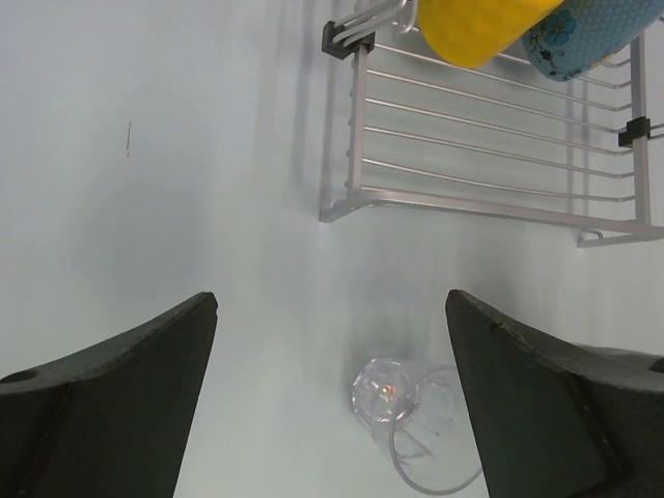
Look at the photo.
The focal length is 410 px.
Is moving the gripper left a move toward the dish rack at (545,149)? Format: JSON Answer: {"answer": false}
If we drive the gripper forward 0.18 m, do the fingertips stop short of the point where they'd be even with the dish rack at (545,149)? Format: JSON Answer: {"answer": true}
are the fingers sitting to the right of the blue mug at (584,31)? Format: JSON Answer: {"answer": false}
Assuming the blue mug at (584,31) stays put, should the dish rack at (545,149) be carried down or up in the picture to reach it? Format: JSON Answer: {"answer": "up"}
